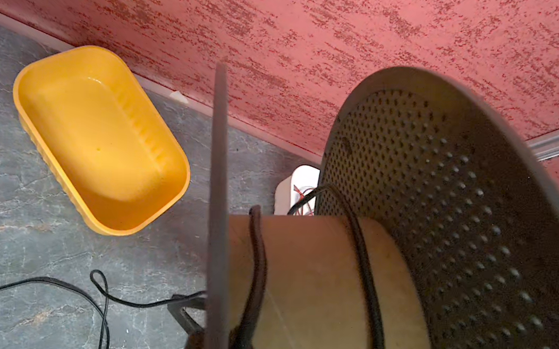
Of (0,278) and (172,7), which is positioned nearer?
(0,278)

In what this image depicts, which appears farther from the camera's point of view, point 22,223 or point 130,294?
point 130,294

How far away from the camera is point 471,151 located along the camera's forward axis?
98 mm

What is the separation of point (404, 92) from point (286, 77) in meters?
0.500

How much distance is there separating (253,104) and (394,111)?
56.5 cm

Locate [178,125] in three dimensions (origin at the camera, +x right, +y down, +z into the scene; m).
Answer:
(-0.177, -0.080, 0.601)

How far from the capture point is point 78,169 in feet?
1.527

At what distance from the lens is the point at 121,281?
1.536 feet

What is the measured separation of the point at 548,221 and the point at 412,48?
523 mm

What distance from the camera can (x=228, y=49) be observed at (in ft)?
1.782

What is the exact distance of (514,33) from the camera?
53.5cm

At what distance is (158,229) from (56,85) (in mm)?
249

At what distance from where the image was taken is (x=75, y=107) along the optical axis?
483mm

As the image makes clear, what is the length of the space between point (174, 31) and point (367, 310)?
1.623 feet

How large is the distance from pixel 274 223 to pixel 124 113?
18.83 inches

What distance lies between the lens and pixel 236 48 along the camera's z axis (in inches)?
21.38

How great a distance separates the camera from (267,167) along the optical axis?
711 millimetres

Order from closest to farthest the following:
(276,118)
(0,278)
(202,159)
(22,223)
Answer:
(0,278)
(22,223)
(202,159)
(276,118)

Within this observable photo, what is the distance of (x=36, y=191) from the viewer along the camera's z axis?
425 millimetres

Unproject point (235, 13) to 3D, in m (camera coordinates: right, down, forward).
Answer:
(-0.063, -0.210, 0.482)

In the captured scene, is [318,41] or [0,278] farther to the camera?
[318,41]

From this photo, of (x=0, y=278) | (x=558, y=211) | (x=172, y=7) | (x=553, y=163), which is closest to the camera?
(x=558, y=211)

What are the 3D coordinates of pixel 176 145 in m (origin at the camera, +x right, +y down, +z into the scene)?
(-0.153, -0.041, 0.510)
